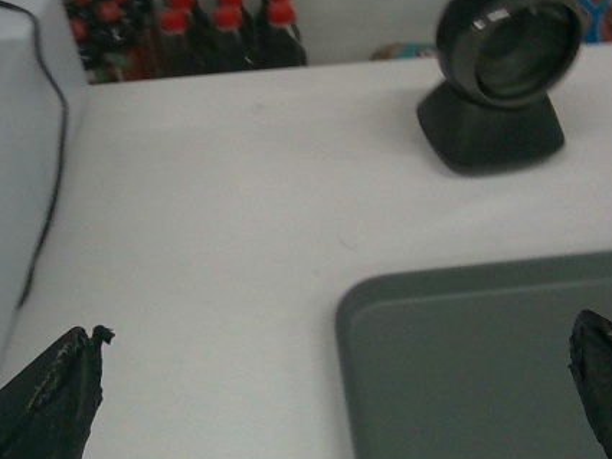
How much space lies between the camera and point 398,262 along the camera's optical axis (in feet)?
1.251

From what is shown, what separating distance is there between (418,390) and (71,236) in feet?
0.852

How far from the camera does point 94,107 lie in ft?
1.737

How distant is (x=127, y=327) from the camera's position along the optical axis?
0.351 m

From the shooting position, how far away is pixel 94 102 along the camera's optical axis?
1.758 feet

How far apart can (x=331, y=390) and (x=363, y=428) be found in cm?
3.1

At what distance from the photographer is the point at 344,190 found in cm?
43.4

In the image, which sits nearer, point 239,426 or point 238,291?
point 239,426

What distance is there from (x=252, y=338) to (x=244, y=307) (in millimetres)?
25

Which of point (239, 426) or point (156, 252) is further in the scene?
point (156, 252)

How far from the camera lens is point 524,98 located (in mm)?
413

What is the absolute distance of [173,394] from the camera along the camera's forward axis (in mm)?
318

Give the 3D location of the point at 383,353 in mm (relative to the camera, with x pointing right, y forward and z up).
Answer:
(42, 327, -68)

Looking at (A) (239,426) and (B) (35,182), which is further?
(B) (35,182)

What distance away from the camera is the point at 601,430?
96mm

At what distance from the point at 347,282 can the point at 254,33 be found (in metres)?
0.506

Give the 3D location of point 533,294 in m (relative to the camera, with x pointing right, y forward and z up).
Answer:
(0.134, 0.351, -0.038)
